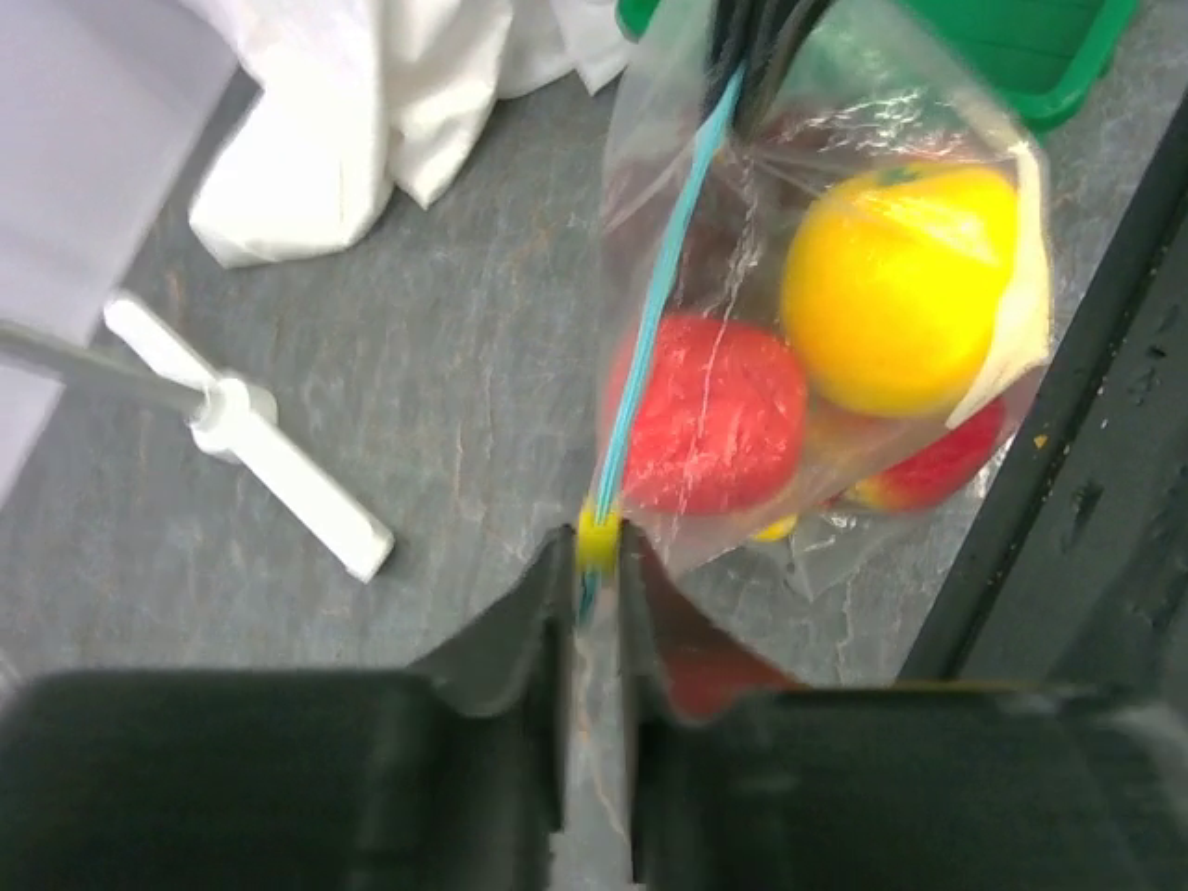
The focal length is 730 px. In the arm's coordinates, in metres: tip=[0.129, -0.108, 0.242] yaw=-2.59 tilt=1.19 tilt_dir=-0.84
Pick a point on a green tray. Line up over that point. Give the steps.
Green tray: pixel (1042, 51)
Spot straight below the gripper: (596, 539)
Offset right in the picture ~ 0.145 m
Offset up in the picture ~ 0.270 m
Picture right, in the arm's axes = (cos(yaw), sin(yaw)) = (cos(-2.59), sin(-2.59)) = (-0.852, -0.524)
Picture up, in the arm's axes = (-sin(yaw), cos(yaw)) = (0.524, -0.852)
Move = offset right * picture right + offset up * picture up = 0.145 * (-0.852, -0.524) + 0.270 * (0.524, -0.852) = (0.018, -0.306) m
Target = tip + move = (0.129, -0.108) + (0.018, -0.306) = (0.147, -0.414) m
Length of the move = sqrt(0.018**2 + (-0.306)**2) = 0.307 m
Lined up before moving (within 0.02 m)? 0.307 >= 0.02, so no
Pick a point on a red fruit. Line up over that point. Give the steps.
Red fruit: pixel (719, 422)
Spot straight below the gripper: (596, 539)
Offset right in the picture ~ 0.008 m
Offset up in the picture ~ 0.046 m
Picture right, in the arm's axes = (cos(yaw), sin(yaw)) = (cos(-2.59), sin(-2.59)) = (-0.852, -0.524)
Picture up, in the arm's axes = (-sin(yaw), cos(yaw)) = (0.524, -0.852)
Move = offset right * picture right + offset up * picture up = 0.008 * (-0.852, -0.524) + 0.046 * (0.524, -0.852) = (0.017, -0.043) m
Target = tip + move = (0.129, -0.108) + (0.017, -0.043) = (0.146, -0.151) m
Length of the move = sqrt(0.017**2 + (-0.043)**2) = 0.046 m
Lined up before moving (within 0.02 m)? 0.046 >= 0.02, so no
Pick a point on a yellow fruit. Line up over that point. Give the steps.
Yellow fruit: pixel (901, 255)
Spot straight below the gripper: (596, 539)
Offset right in the picture ~ 0.065 m
Offset up in the picture ~ 0.082 m
Picture right, in the arm's axes = (cos(yaw), sin(yaw)) = (cos(-2.59), sin(-2.59)) = (-0.852, -0.524)
Picture up, in the arm's axes = (-sin(yaw), cos(yaw)) = (0.524, -0.852)
Move = offset right * picture right + offset up * picture up = 0.065 * (-0.852, -0.524) + 0.082 * (0.524, -0.852) = (-0.012, -0.104) m
Target = tip + move = (0.129, -0.108) + (-0.012, -0.104) = (0.117, -0.212) m
Length of the move = sqrt((-0.012)**2 + (-0.104)**2) = 0.105 m
Lined up before moving (within 0.02 m)? 0.105 >= 0.02, so no
